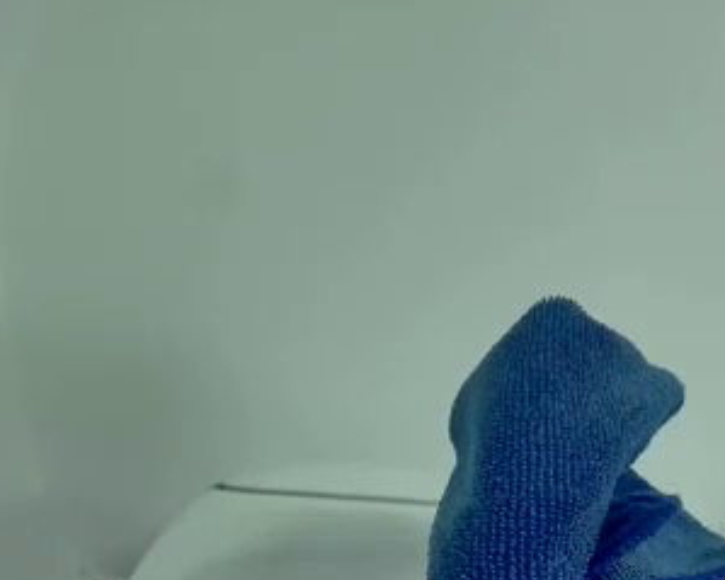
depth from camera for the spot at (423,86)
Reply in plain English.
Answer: Its depth is about 17 inches.
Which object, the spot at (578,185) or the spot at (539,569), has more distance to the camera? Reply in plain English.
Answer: Probably the spot at (578,185).
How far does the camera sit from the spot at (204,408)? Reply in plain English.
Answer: 20 inches or so.
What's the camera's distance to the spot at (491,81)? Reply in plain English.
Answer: I'd say 17 inches.
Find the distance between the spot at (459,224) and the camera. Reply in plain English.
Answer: Close to 18 inches.
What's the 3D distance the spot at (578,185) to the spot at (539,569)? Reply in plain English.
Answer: Estimated: 19 inches.
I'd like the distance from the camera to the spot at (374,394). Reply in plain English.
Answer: 19 inches.
